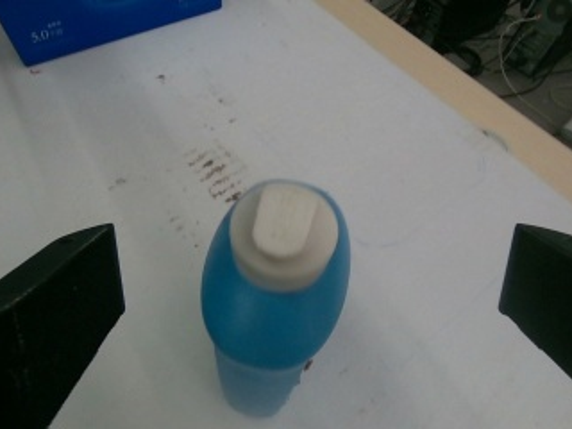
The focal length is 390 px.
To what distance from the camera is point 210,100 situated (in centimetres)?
41.0

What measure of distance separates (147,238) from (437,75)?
382 millimetres

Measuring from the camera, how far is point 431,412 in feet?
0.873

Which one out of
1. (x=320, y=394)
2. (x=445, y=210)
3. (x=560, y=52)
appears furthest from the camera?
(x=560, y=52)

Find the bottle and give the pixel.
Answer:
(276, 310)

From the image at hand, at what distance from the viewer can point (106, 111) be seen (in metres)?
0.389

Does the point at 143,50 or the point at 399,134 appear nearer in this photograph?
the point at 399,134

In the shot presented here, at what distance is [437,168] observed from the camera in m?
0.383

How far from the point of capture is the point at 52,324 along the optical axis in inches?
2.67

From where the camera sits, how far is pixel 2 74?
40.6 centimetres

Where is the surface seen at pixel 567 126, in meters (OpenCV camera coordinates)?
(1.041, -0.328, 1.458)

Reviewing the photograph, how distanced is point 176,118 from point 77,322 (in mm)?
346

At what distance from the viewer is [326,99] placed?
42.5cm

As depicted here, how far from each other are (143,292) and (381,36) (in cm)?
42.7

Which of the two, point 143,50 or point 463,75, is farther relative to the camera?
point 463,75

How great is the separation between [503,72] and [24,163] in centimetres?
182.4

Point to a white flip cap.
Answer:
(283, 220)

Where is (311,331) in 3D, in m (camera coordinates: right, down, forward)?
(0.010, 0.047, 0.156)

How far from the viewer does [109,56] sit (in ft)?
1.428
